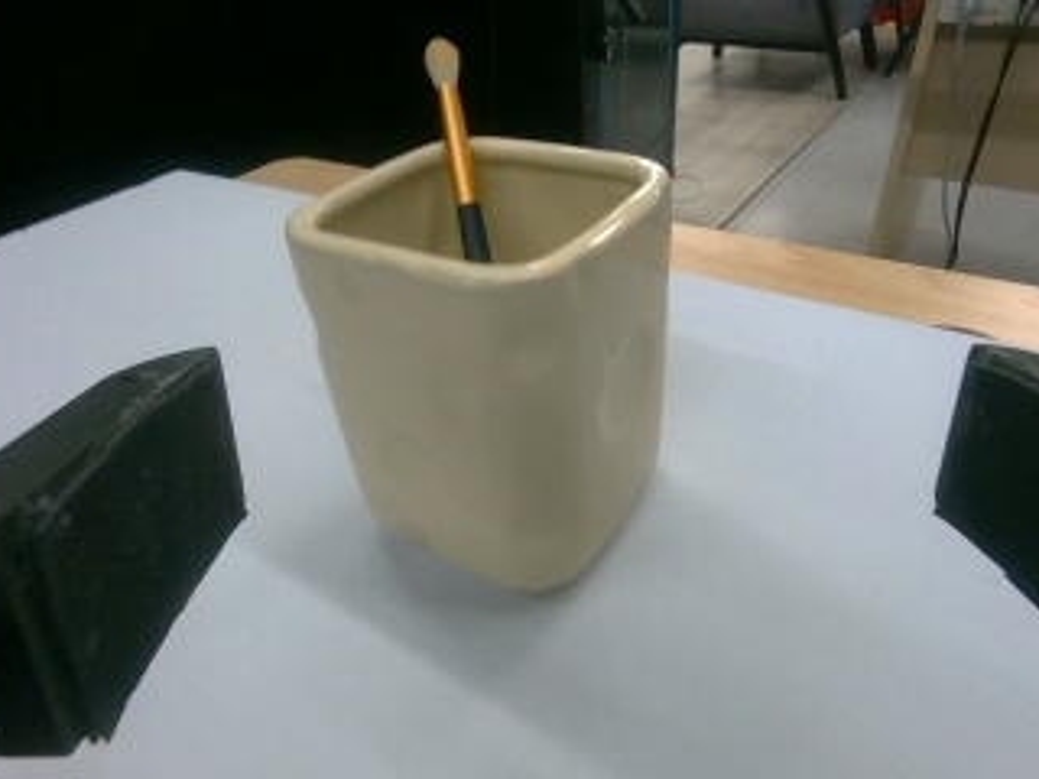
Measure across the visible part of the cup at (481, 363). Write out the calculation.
Physical size ≈ 9.5 cm
Edge pixels: (323, 363), (663, 363)
Apparent size = 663 − 323 = 340 px
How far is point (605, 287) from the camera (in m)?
0.16
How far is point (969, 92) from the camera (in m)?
1.23
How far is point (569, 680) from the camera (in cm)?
18.9
